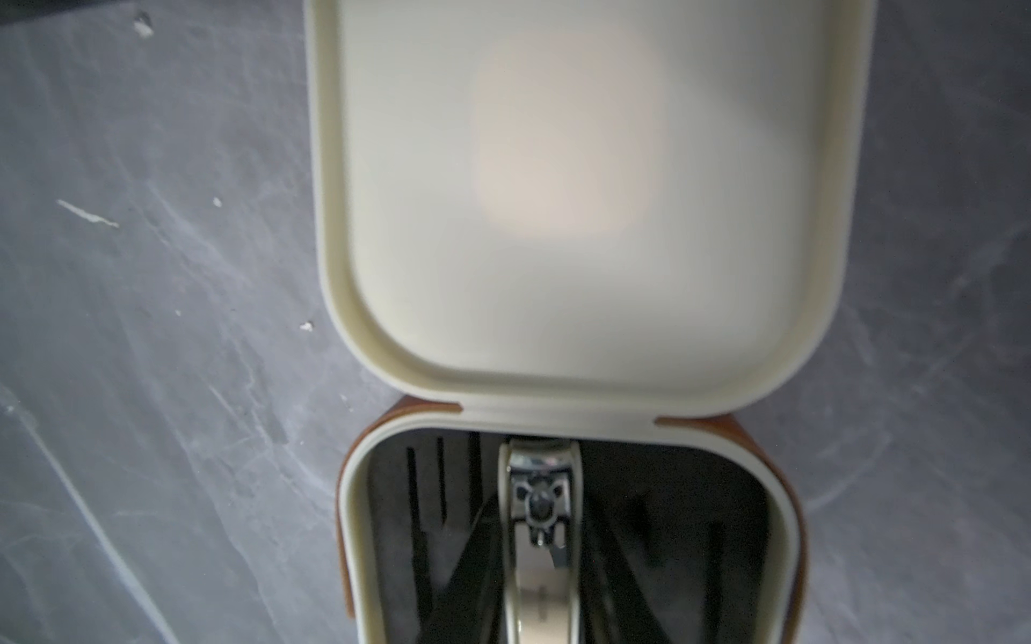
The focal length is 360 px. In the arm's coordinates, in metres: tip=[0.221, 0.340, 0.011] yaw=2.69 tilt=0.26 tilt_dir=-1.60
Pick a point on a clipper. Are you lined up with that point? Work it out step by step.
Clipper: pixel (539, 501)
Spot straight below the gripper: (525, 522)
Offset right in the picture ≈ 0.005 m
Offset up in the picture ≈ 0.018 m
Picture right, in the arm's axes = (cos(yaw), sin(yaw)) = (cos(2.69), sin(2.69)) = (-0.900, 0.436)
Picture up, in the arm's axes = (-sin(yaw), cos(yaw)) = (-0.436, -0.900)
Move = offset right × picture right + offset up × picture up = 0.005 × (-0.900, 0.436) + 0.018 × (-0.436, -0.900) = (-0.012, -0.014) m
Target = tip + move = (0.221, 0.340) + (-0.012, -0.014) = (0.209, 0.326) m
Length of the move = √((-0.012)² + (-0.014)²) = 0.018 m
Lined up (within 0.02 m)? 0.018 < 0.02, so yes
